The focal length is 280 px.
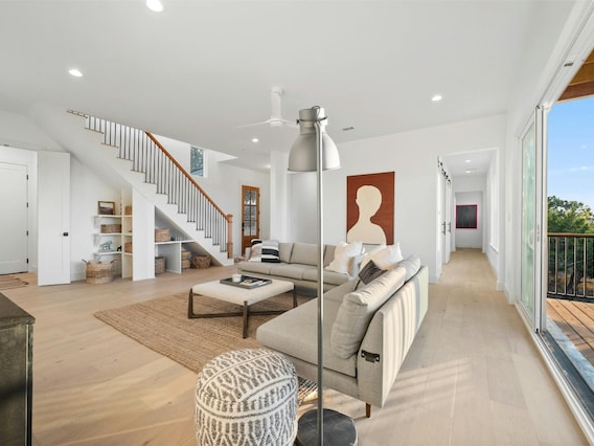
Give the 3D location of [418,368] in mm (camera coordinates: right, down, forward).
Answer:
(945, 1129, 2232)

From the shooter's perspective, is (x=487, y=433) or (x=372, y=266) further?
(x=372, y=266)

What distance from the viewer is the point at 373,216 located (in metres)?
5.74

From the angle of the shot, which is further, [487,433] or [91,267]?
[91,267]

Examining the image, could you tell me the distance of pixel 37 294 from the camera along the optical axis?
418 centimetres

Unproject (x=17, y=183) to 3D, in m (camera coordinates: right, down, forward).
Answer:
(-6.04, -0.85, 5.87)

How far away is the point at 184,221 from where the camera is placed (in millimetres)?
6185

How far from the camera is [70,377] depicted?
203 centimetres

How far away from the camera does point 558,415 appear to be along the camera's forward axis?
1.72m

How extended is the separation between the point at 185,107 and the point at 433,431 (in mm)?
4551

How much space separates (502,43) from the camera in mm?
2784

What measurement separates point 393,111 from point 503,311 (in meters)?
3.10

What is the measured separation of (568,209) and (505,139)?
1374 mm

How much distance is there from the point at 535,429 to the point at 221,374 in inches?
68.6

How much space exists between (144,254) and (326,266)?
357 centimetres

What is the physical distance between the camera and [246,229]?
895 cm

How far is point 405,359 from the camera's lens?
2.37 m

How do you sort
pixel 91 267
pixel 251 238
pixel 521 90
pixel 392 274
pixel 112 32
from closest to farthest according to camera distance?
pixel 392 274
pixel 112 32
pixel 521 90
pixel 91 267
pixel 251 238

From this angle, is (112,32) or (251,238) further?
(251,238)

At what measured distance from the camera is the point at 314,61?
3.01 m

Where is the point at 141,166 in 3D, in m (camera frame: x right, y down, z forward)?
(-3.25, -1.17, 5.78)

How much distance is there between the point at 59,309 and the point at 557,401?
4.99m

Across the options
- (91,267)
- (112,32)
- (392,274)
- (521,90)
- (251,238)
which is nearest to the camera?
(392,274)
